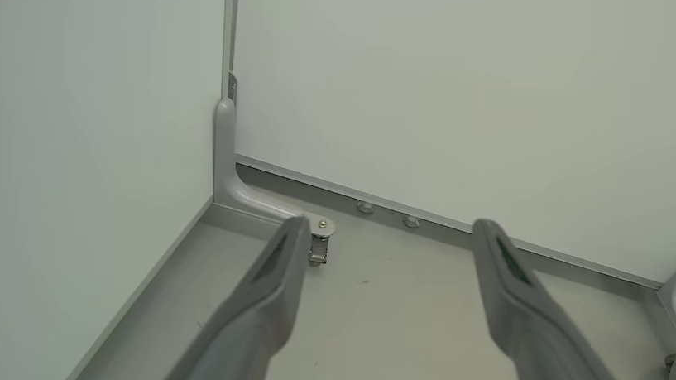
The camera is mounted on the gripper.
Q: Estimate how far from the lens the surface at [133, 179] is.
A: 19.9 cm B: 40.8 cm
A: B: 40.8 cm
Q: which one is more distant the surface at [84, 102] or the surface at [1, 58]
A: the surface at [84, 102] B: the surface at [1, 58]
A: A: the surface at [84, 102]
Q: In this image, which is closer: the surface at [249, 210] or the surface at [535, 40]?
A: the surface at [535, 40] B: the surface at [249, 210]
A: A: the surface at [535, 40]
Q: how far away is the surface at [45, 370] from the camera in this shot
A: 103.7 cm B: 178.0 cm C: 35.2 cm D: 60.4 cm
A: C: 35.2 cm
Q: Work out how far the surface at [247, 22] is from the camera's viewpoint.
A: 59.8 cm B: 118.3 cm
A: A: 59.8 cm
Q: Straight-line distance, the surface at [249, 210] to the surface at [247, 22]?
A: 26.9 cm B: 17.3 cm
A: A: 26.9 cm
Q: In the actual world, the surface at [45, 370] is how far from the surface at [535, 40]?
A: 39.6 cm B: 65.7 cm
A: B: 65.7 cm
